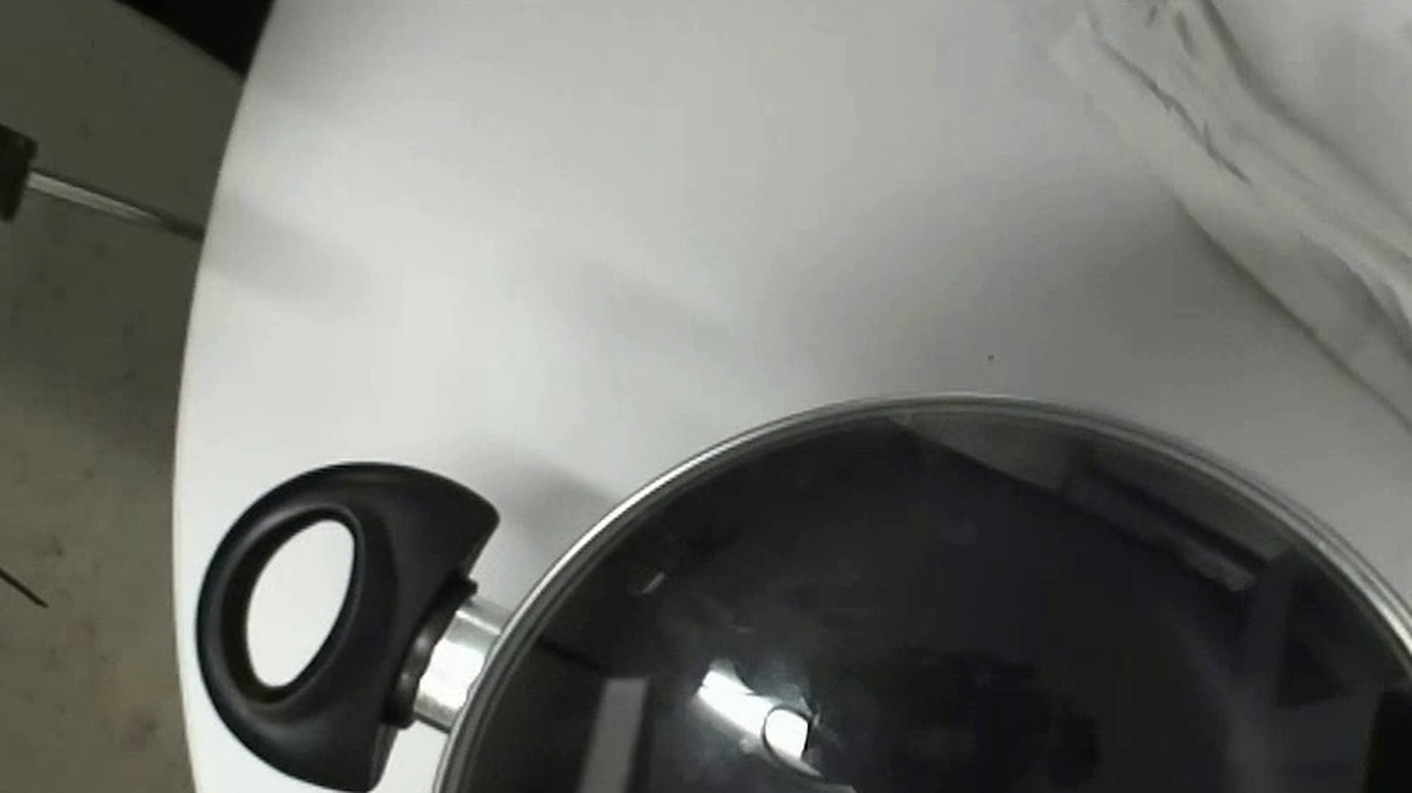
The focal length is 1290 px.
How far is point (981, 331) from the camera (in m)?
0.390
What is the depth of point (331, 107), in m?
0.401
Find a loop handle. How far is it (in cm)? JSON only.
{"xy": [402, 589], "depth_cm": 30.4}
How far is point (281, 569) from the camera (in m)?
0.416
